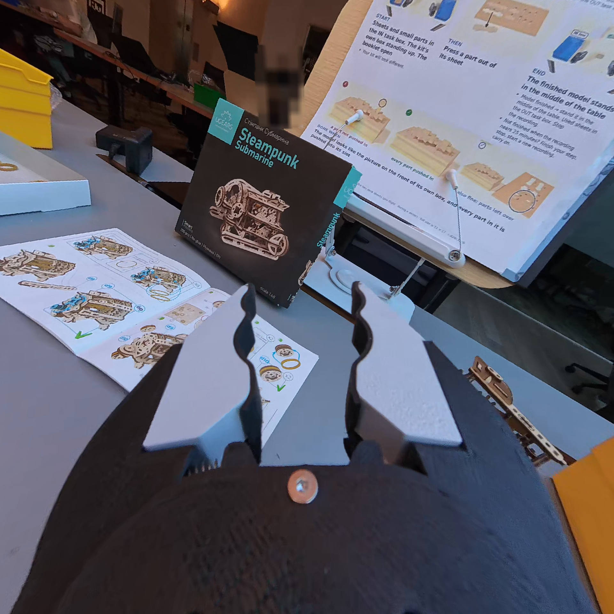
Operator: how far is it pixel x=252, y=19 to pixel x=123, y=70
I need it in millimetres.
Robot: 3786
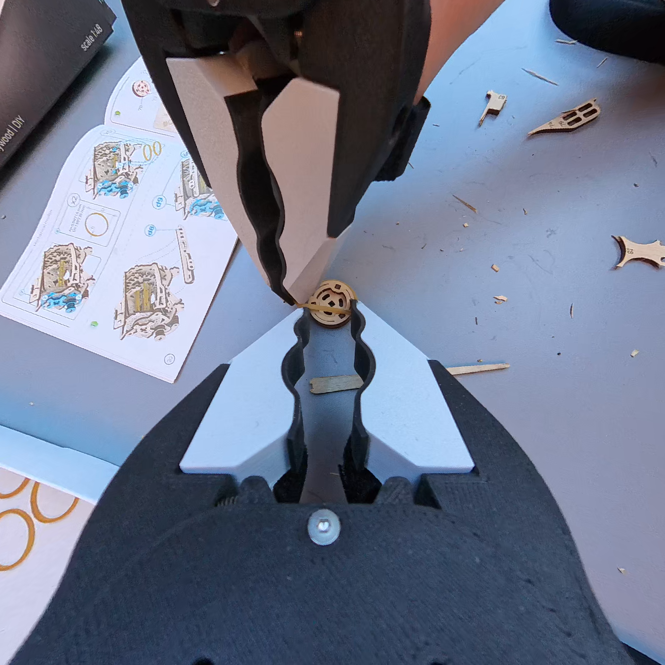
Operator: how far is it pixel x=507, y=313 to pixel x=327, y=201
I need it in millimetres.
Robot: 123
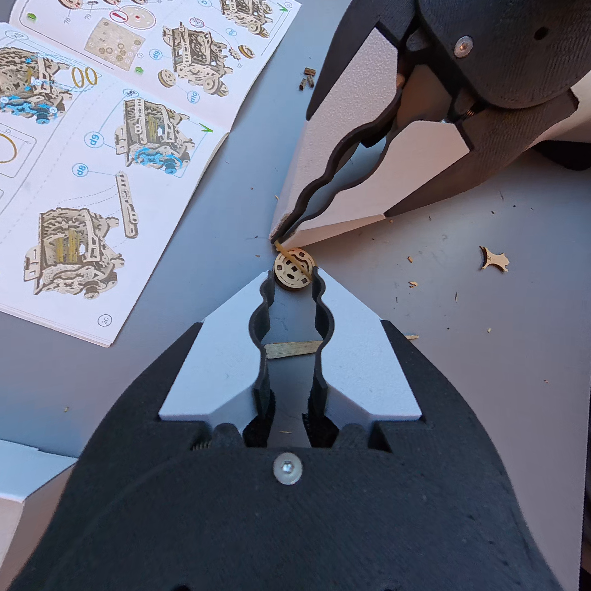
Operator: how far is it pixel x=517, y=349 to pixel x=425, y=411
I need it in millimetres.
Robot: 182
